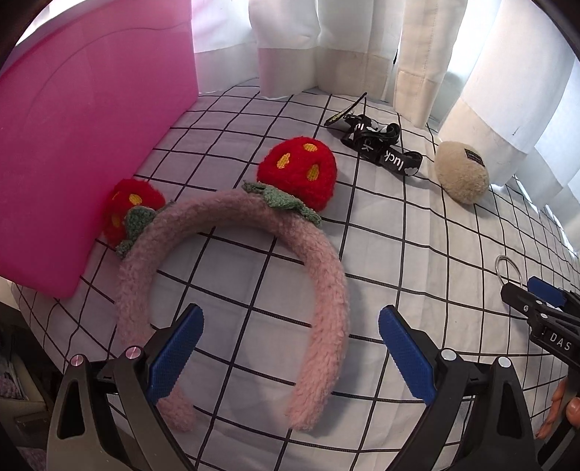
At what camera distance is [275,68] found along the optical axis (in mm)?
219

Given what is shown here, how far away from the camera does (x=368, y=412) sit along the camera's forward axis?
105 mm

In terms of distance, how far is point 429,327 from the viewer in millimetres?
129

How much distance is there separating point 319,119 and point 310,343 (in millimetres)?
221

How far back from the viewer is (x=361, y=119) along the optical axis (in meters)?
0.188

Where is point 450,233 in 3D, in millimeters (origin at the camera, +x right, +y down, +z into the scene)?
(144, -3, 167)

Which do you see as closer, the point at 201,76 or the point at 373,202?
the point at 373,202

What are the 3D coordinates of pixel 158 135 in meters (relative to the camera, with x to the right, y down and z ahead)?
(-0.146, -0.112, 0.203)

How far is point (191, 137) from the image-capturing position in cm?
21.5

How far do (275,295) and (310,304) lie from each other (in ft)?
0.077

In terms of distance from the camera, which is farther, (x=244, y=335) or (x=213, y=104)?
(x=213, y=104)

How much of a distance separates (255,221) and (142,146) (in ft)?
0.517

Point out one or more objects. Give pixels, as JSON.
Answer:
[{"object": "pink plastic bin", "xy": [88, 125]}]

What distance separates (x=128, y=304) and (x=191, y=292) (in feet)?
0.148

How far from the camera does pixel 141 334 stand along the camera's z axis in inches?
4.40

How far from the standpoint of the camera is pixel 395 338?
8.6 centimetres

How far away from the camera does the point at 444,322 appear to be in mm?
131

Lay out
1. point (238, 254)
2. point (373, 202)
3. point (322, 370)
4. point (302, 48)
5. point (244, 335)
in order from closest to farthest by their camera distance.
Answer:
1. point (322, 370)
2. point (244, 335)
3. point (238, 254)
4. point (373, 202)
5. point (302, 48)
